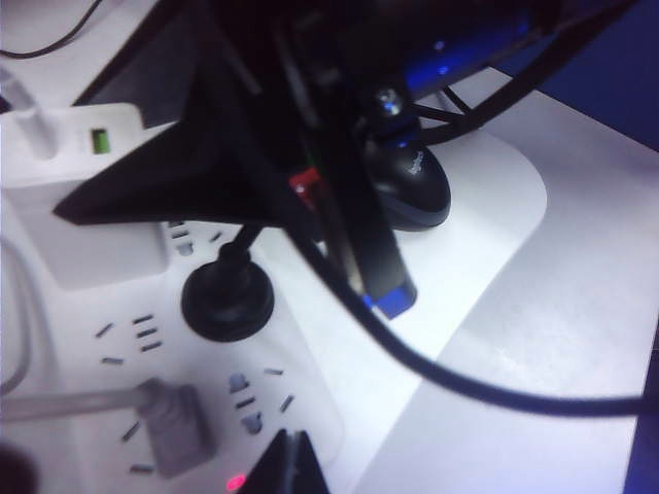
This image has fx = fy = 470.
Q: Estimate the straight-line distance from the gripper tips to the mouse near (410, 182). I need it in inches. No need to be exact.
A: 7 in
